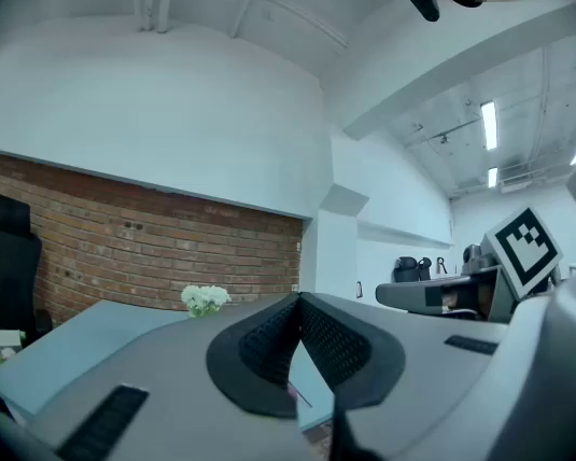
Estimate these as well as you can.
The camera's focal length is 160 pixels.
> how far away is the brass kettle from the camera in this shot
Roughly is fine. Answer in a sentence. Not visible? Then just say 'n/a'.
n/a
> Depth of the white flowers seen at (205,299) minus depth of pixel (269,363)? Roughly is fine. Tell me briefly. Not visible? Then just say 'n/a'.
35 cm behind.
